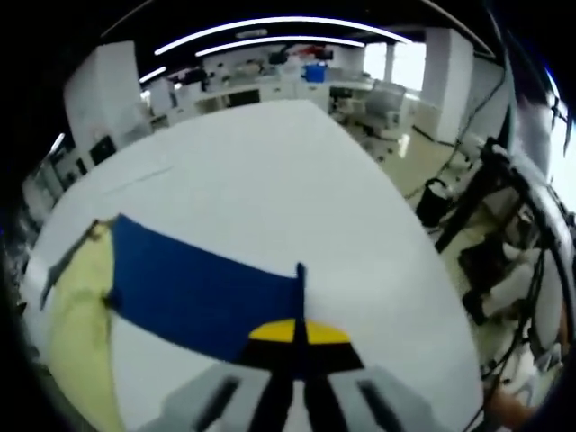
### Taking 5.7 centimeters as the threshold, is the surface at x=271, y=329 beyond it from the camera? (Y/N)
Y

### Can you tell how far the surface at x=172, y=265 is from the camera?
about 19.2 centimeters

### Estimate the true distance between the surface at x=172, y=265 and the surface at x=365, y=217.
about 25.5 centimeters

### Quick one: depth of the surface at x=365, y=217?
about 23.9 centimeters

### Roughly how much farther back than the surface at x=184, y=358 is the surface at x=400, y=282?
about 4.7 centimeters

### Is the surface at x=277, y=297 less than 40 centimeters away from where the picture was taken? (Y/N)
Y

### Is the surface at x=336, y=267 at less than 41 centimeters from the camera? (Y/N)
Y

